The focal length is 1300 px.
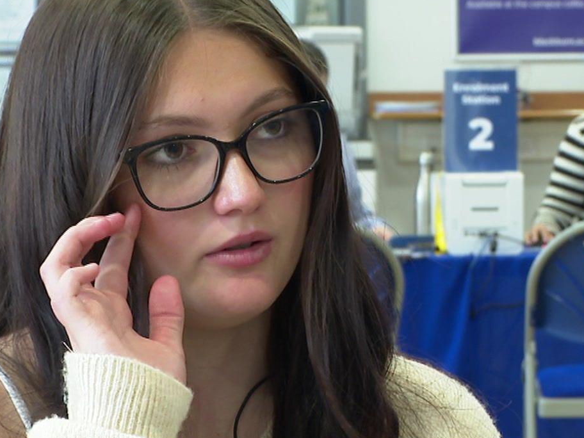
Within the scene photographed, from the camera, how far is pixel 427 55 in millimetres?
5693

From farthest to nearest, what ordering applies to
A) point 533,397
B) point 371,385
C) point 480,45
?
point 480,45 > point 533,397 > point 371,385

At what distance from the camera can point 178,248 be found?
927 mm

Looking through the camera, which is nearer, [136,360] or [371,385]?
[136,360]

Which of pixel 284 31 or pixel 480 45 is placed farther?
pixel 480 45

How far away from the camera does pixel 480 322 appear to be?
3.24 meters

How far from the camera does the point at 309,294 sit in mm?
1010

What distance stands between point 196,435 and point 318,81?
289 mm

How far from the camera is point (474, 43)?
5685 mm

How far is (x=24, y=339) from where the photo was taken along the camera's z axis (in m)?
0.96

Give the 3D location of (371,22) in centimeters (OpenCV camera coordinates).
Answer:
(35, -86, 570)

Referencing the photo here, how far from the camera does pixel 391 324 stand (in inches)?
43.5

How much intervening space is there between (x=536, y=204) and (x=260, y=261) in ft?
15.8

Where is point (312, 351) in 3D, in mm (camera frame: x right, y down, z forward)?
(16, 103, 1003)

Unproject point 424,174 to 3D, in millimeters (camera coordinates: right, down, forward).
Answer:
(451, -151, 4388)

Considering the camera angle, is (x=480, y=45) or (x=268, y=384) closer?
(x=268, y=384)

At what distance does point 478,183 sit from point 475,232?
0.13 meters

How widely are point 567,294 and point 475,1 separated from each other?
9.30ft

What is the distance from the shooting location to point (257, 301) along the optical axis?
92cm

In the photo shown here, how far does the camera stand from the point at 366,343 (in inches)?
40.9

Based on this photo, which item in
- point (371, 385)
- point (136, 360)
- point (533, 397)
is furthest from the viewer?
point (533, 397)

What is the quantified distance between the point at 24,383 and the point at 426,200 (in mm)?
3767

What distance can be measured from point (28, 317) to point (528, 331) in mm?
2290
